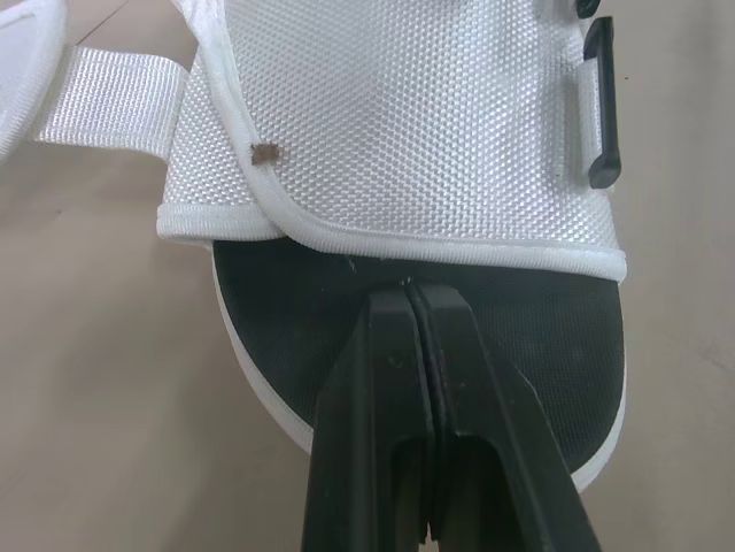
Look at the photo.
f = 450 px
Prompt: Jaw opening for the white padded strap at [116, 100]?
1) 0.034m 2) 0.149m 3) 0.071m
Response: 1) 0.034m

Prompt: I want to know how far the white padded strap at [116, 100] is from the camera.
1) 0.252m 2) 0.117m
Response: 2) 0.117m

